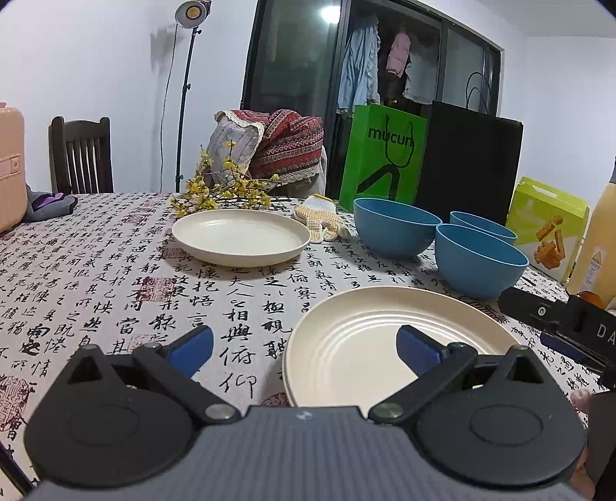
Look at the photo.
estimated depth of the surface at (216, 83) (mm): 1563
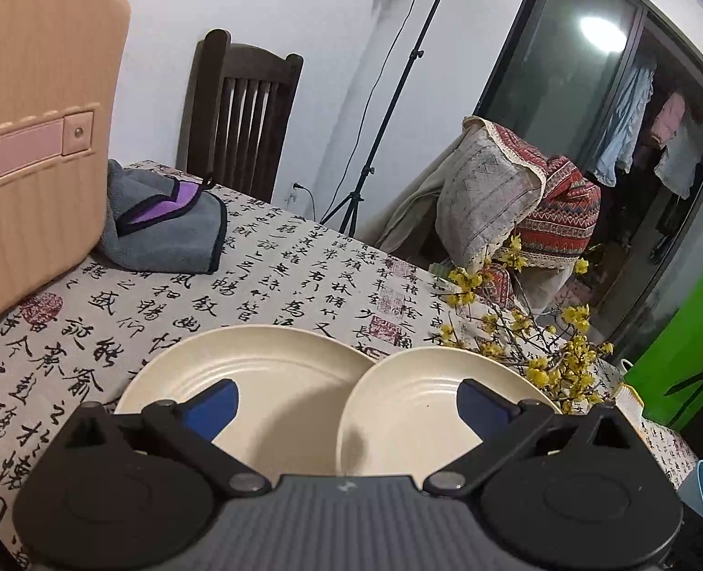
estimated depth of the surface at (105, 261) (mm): 256
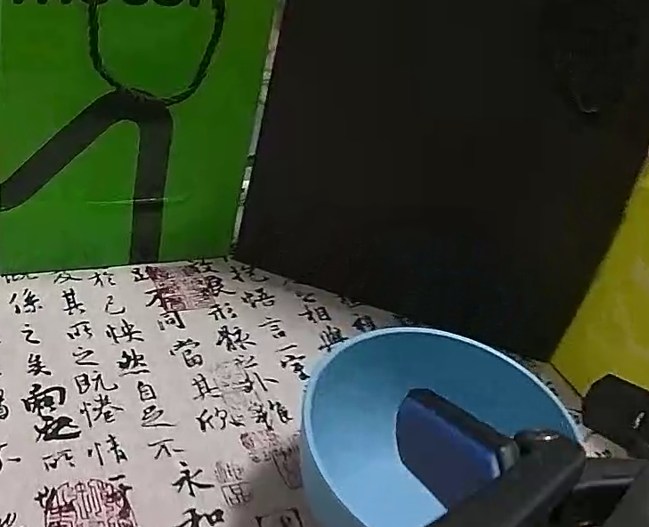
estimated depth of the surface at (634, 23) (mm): 352
